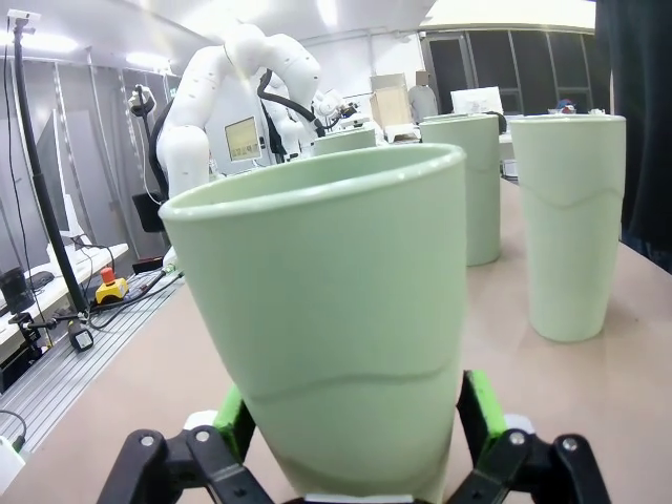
Is the point at (97, 41) less than 8 m out from the lens? Yes or no?

yes

Is the point at (466, 70) less than 3 m out from the lens? Yes or no?

no

Is the point at (639, 424) less than 0.38 m out from the lens? Yes or no?

yes

Is the point at (206, 449) less than 0.2 m out from the lens? Yes or no?

yes

Is the point at (534, 239) less than 0.11 m out from the lens? Yes or no?

no

Is the point at (609, 171) less than 0.1 m out from the lens? Yes or no?

no

